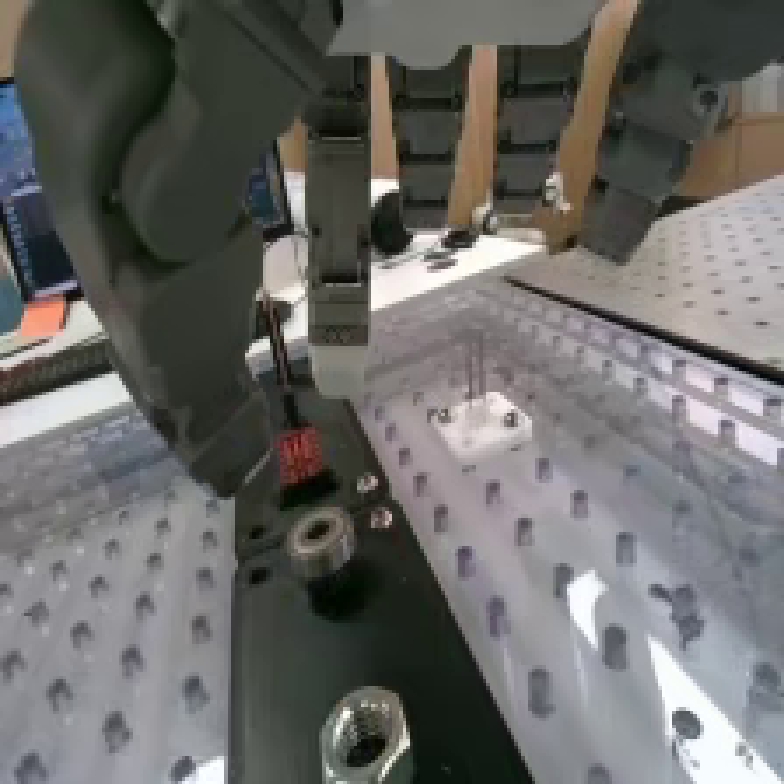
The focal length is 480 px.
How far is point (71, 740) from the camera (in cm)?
15.2
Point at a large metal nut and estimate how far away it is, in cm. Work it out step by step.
Position in the image: (365, 740)
Endpoints: (323, 735), (407, 735)
Size in the image = 407 - 323 = 84 px
Physical size ≈ 1.9 cm
Depth = focal length * physical size / size in the image = 480 * 1.9 / 84 = 10.9 cm
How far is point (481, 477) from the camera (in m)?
0.21
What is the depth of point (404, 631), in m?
0.15
